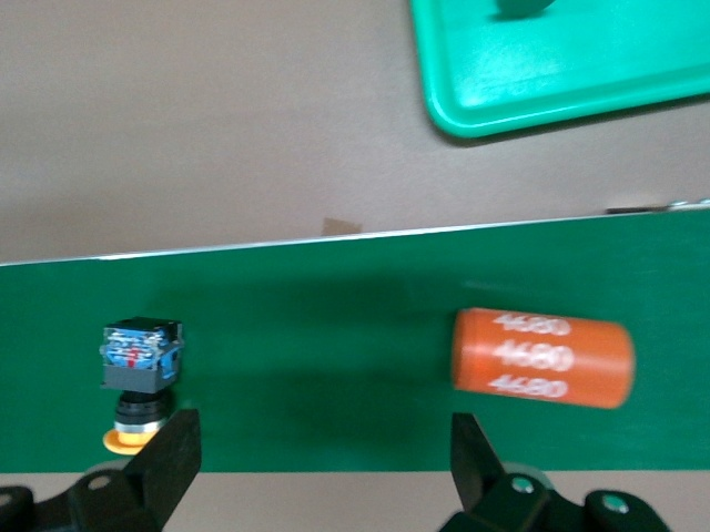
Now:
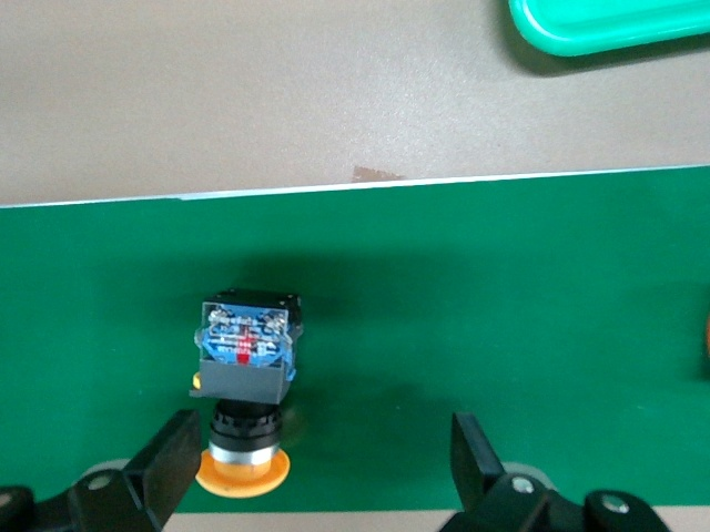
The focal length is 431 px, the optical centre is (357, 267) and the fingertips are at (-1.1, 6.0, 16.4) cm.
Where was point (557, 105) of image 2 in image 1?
[474, 169]
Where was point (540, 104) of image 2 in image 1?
[461, 168]
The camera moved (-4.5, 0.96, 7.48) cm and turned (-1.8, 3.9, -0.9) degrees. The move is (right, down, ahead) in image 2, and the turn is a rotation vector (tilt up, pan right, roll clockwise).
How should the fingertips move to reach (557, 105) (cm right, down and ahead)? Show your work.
In image 1: (474, 169)
Lens distortion: small
With the camera's turn undone = (474, 169) rotated by (1.8, -3.9, 0.9) degrees = (445, 158)
Shift in x = 445 − 557 = -112 px
Pixels from centre = 445 − 357 = 88 px
Depth = (focal length × move right − pixels from centre × move ahead) / shift = (431 × (-4.5) − 88 × 7.48) / (-112) = (-1939.5 − 658.24) / (-112) = -2597.74 / (-112) = 23.2 cm
Right of the camera ≈ 10.9 cm
Down from the camera ≈ -8.8 cm
Offset = (right, down, depth) − fingertips = (10.9, -8.8, 23.2) − (-1.1, 6.0, 16.4) = (12.0, -14.8, 6.8) cm
Is that point where the fingertips would close? no
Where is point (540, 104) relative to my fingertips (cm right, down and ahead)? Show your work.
In image 1: (461, 168)
Lens distortion: small
With the camera's turn undone = (461, 168) rotated by (1.8, -3.9, 0.9) degrees = (433, 157)
Shift in x = 433 − 540 = -107 px
Pixels from centre = 433 − 357 = 76 px
Depth = (focal length × move right − pixels from centre × move ahead) / shift = (431 × (-4.5) − 76 × 7.48) / (-107) = (-1939.5 − 568.48) / (-107) = -2507.98 / (-107) = 23.4 cm
Right of the camera ≈ 10.1 cm
Down from the camera ≈ -9.0 cm
Offset = (right, down, depth) − fingertips = (10.1, -9.0, 23.4) − (-1.1, 6.0, 16.4) = (11.2, -15.0, 7.0) cm
Is that point where the fingertips would close? no
